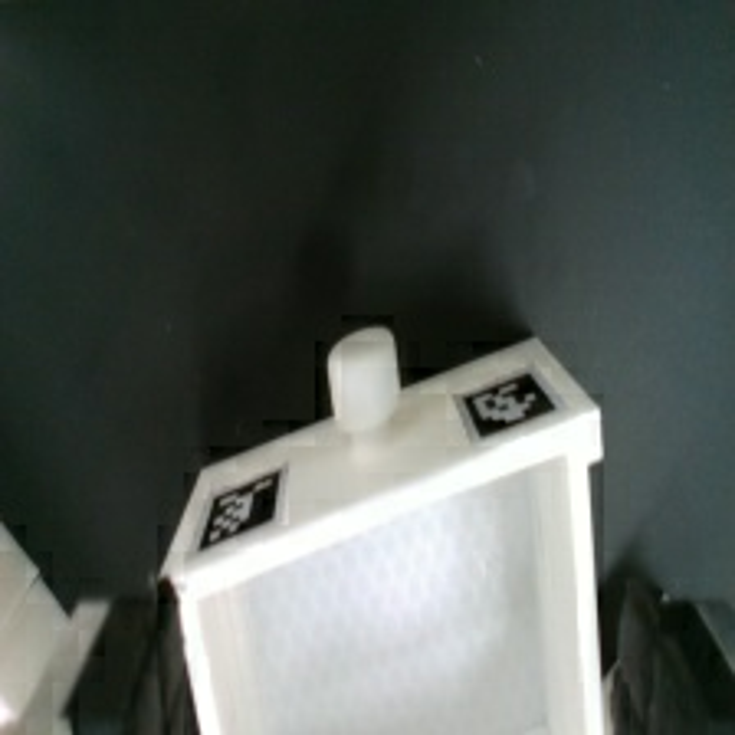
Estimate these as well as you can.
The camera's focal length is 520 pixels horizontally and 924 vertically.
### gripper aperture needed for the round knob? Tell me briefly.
1.8 cm

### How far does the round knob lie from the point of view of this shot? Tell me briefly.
Maybe 13.5 cm.

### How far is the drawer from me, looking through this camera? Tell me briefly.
About 13.2 cm from the camera.

